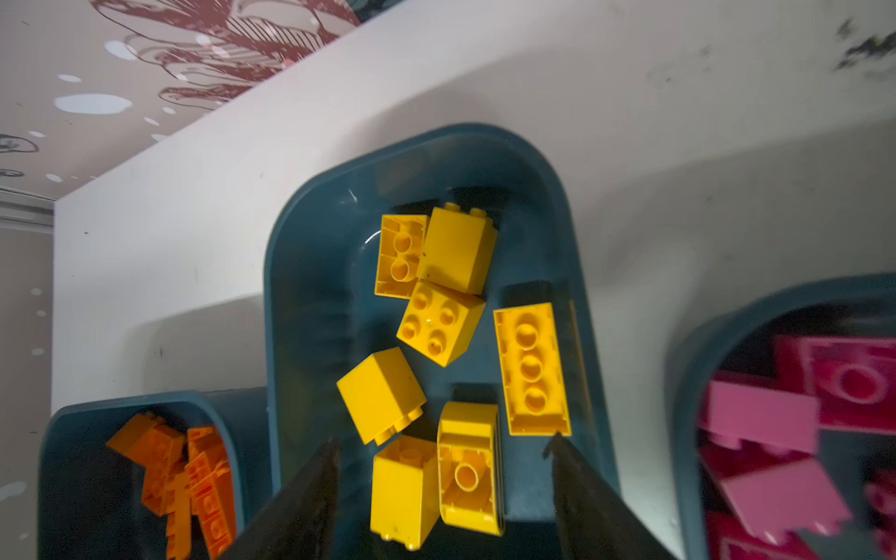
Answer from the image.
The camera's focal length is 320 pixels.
Question: how wide would u say the yellow brick at <381, 391> is
No need to be exact.
Answer: My estimate is 43 mm.

Question: Which is at less depth: the yellow brick at <381, 391> or the pink brick at <763, 415>?
Answer: The closer one is the pink brick.

